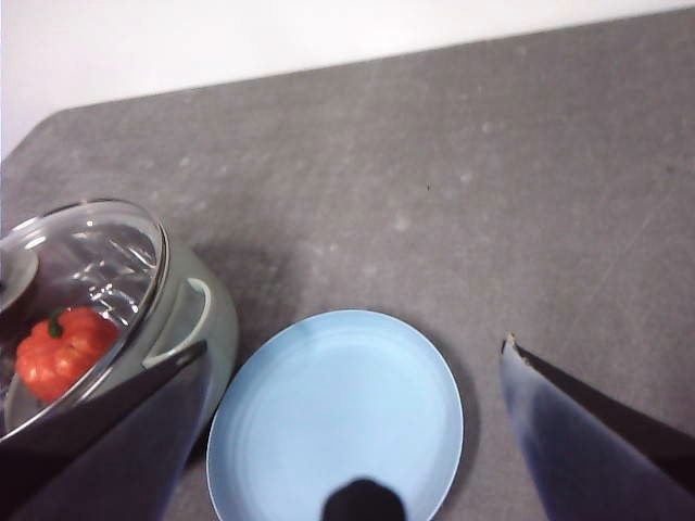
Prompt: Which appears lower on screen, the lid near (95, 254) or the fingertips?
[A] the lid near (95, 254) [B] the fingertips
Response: B

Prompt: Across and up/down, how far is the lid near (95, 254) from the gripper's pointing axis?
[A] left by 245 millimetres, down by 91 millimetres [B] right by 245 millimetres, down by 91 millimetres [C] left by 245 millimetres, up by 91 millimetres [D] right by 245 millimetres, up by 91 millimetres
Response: A

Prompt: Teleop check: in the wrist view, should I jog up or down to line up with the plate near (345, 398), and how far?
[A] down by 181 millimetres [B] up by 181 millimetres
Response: A

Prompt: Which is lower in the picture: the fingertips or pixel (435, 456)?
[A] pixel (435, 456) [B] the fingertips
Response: A

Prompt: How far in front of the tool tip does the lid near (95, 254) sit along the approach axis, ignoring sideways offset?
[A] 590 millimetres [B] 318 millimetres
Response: B

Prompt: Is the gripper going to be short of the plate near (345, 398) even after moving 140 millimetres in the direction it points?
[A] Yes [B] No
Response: A

